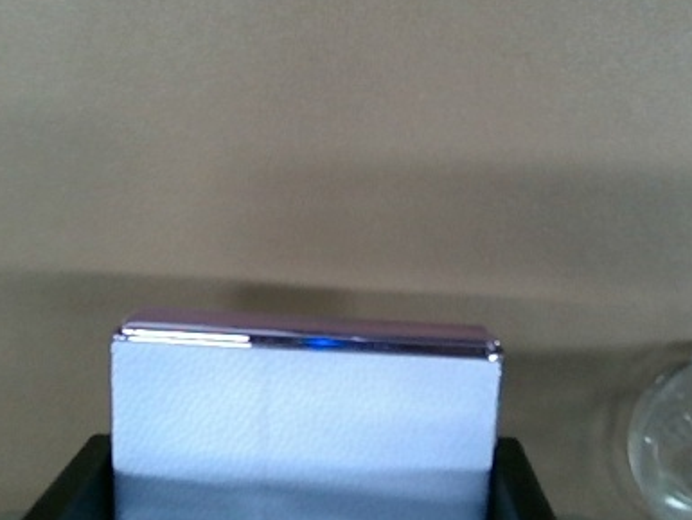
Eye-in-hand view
Please report the distance between the lens and point [121, 398]. Use a full sentence.

The range from the camera to point [121, 398] is 134 mm.

Tell me whether point [126, 130] is closer to the camera than point [362, 443].

no

Find the depth of point [543, 439]. Use a full sentence.

The depth at point [543, 439] is 212 mm.

From where this photo was taken, how far away is point [363, 71]? Use a full sentence.

Point [363, 71] lies at roughly 183 mm from the camera.

the depth at point [410, 112]? Use a full sentence.

The photo places point [410, 112] at a depth of 186 mm.

camera to point [601, 443] distance pls
Use a full sentence.

The distance from the camera to point [601, 443] is 213 mm.

Quick check: how far is point [543, 439] from point [126, 130]? Use a full sentence.

The real-world distance between point [543, 439] and point [126, 130] is approximately 150 mm.

